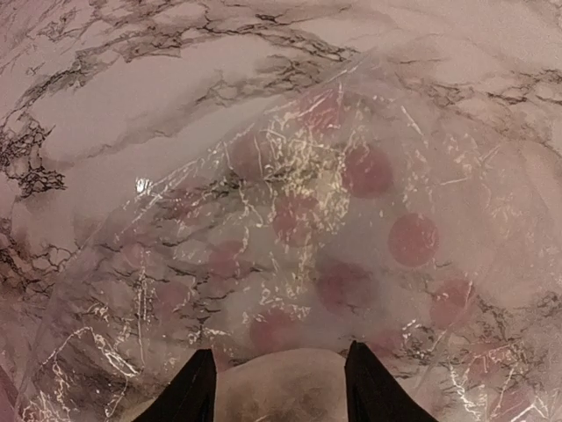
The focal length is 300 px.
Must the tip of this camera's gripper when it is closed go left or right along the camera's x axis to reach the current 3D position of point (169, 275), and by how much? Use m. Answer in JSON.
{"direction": "left", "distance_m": 0.059}

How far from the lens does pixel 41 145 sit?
19.2cm

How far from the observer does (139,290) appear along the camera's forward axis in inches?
6.22

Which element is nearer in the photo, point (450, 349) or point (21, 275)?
point (450, 349)

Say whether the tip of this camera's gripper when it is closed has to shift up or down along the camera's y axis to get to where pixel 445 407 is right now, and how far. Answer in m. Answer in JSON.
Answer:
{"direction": "down", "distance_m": 0.054}

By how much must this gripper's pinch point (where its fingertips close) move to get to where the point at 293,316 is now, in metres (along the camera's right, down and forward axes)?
(0.007, 0.001, 0.048)

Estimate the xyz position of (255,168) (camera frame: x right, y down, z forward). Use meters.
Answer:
(-0.010, -0.021, 0.155)

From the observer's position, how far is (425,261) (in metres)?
0.133

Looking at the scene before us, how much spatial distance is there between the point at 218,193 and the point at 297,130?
0.053m

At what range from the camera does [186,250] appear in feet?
0.511

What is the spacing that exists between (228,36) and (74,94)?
0.433 feet

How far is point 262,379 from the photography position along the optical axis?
0.454 feet

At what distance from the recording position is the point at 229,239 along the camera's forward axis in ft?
0.499

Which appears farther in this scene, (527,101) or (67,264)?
(67,264)

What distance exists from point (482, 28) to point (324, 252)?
179mm

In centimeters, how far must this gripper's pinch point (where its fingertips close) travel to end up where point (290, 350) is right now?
4.9

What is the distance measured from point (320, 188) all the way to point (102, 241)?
0.442 ft

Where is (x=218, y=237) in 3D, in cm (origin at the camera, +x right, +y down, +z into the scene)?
(-2.9, 1.5, 15.3)

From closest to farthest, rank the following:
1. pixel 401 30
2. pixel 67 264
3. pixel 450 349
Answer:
pixel 450 349, pixel 401 30, pixel 67 264

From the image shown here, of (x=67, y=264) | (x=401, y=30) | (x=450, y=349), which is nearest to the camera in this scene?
(x=450, y=349)

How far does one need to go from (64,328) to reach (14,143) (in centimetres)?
17.4

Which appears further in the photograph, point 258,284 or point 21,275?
point 21,275

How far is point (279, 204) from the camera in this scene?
0.492 feet

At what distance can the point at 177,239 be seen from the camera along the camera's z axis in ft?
0.517

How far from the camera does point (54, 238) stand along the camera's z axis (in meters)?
0.176

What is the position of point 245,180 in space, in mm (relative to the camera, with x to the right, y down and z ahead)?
(-15, -14, 155)

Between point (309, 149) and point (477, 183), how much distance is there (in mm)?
91
